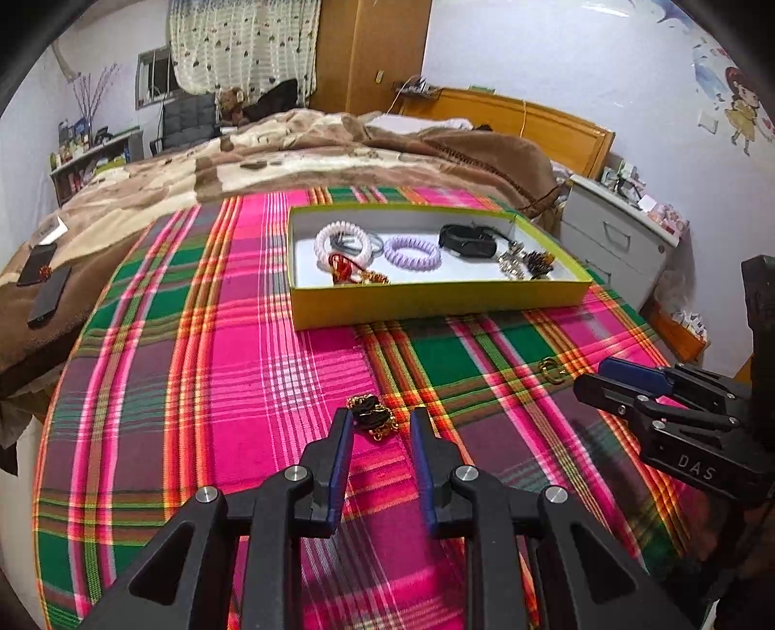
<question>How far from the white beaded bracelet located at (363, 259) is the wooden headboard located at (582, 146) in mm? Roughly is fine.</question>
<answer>1319</answer>
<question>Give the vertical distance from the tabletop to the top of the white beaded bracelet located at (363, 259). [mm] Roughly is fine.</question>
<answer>25</answer>
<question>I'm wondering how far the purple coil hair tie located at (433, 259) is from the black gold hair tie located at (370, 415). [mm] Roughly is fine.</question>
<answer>170</answer>
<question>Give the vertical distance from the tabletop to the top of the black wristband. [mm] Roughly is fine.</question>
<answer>22</answer>
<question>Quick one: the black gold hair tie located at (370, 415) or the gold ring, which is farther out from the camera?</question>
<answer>gold ring</answer>
